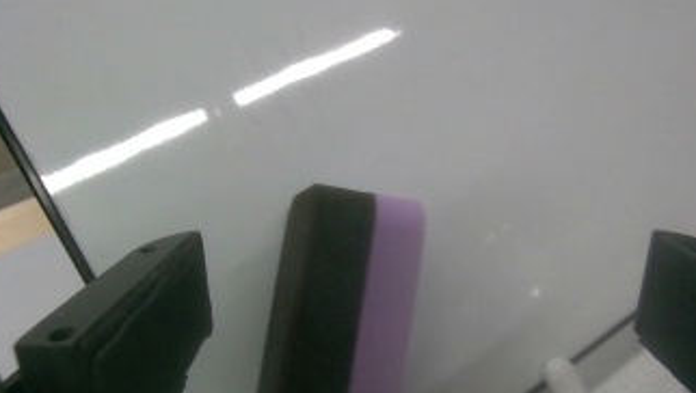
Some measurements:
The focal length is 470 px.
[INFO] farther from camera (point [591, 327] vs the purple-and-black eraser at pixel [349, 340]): point [591, 327]
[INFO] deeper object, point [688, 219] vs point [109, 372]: point [688, 219]
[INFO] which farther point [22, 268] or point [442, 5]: point [22, 268]
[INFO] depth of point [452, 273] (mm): 164
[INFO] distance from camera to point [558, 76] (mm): 184
